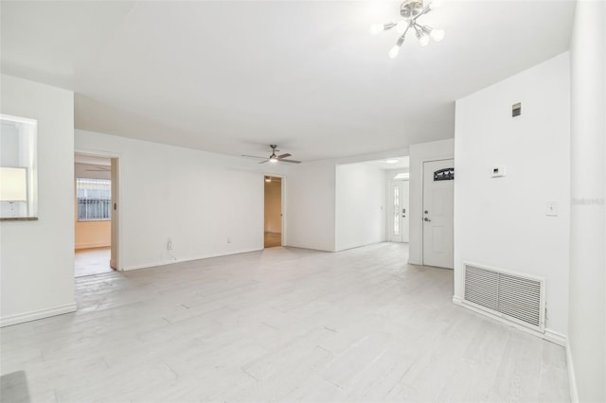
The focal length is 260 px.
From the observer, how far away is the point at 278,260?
5871 millimetres

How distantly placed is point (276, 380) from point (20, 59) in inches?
138

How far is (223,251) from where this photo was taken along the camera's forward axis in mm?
6512

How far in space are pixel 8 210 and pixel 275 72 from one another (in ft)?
10.2

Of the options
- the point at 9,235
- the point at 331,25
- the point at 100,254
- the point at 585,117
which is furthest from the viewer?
the point at 100,254

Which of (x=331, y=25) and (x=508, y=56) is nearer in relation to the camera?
(x=331, y=25)

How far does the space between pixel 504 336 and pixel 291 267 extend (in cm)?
351

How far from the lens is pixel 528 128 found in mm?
2510

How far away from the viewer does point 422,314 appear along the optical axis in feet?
9.62

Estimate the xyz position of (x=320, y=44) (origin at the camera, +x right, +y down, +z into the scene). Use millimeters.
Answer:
(137, -1228, 2066)

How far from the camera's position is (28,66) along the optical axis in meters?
2.50

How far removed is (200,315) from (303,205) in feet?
16.5

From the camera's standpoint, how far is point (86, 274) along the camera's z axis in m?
4.65

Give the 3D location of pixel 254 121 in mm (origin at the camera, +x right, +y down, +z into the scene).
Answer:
(-742, -1218, 4012)

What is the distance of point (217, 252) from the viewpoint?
20.9 ft

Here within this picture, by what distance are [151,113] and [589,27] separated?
4287mm

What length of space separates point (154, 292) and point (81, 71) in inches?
109

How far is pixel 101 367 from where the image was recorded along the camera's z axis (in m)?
1.98

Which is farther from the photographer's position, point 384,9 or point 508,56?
point 508,56

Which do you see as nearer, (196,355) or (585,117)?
(585,117)

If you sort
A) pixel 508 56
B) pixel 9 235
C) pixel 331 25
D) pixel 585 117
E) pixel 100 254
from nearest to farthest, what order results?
1. pixel 585 117
2. pixel 331 25
3. pixel 508 56
4. pixel 9 235
5. pixel 100 254

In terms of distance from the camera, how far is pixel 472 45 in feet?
6.87

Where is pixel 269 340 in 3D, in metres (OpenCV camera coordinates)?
(-0.30, 1.26, 2.39)
